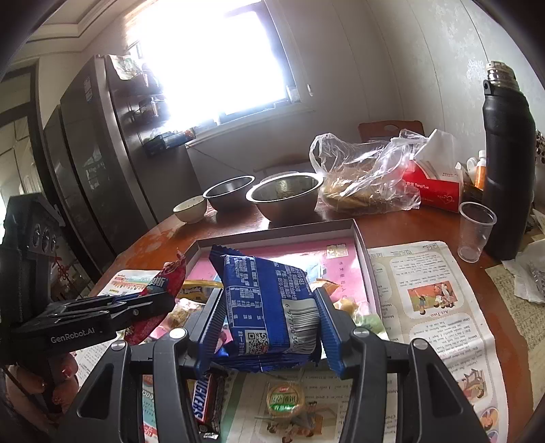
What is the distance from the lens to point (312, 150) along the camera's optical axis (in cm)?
35.7

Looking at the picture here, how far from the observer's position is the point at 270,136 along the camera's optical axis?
50.12 inches

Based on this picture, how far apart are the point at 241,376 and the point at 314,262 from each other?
0.624ft

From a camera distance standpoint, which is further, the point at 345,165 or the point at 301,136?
the point at 301,136

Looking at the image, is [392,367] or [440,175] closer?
[392,367]

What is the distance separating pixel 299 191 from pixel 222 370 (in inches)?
16.86

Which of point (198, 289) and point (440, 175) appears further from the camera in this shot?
point (440, 175)

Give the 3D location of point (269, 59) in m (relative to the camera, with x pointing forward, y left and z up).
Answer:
(1.034, 0.007, 1.218)

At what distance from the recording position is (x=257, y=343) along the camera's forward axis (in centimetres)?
8.1

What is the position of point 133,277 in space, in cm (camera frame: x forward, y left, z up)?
(43.0, 33.8, -9.6)

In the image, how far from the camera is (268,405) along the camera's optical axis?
5.41 inches

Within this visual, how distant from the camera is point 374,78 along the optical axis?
37.09 inches

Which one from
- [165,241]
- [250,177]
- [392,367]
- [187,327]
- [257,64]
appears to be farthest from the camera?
[257,64]

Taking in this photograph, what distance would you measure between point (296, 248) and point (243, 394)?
0.24 m

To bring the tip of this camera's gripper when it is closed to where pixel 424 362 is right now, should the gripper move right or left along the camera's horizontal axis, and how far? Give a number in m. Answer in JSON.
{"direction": "right", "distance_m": 0.056}

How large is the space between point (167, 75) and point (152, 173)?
2.362 ft

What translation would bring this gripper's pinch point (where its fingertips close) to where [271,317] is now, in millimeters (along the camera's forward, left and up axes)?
(-37, 1, 0)

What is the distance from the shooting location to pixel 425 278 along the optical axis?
8.64 inches

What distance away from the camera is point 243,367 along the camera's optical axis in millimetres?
87

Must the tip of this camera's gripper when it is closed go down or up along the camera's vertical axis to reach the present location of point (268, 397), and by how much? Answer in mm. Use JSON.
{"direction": "down", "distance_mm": 102}

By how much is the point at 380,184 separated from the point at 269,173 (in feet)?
3.75

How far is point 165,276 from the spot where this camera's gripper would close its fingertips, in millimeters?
103

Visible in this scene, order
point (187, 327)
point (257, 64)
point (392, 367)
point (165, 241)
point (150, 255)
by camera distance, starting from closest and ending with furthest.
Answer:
1. point (392, 367)
2. point (187, 327)
3. point (150, 255)
4. point (165, 241)
5. point (257, 64)

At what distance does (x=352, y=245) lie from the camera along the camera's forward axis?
12.30 inches

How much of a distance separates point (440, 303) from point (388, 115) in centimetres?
140.3

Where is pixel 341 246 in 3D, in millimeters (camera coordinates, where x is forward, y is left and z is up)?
(319, -112, -12)

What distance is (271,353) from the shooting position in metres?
0.09
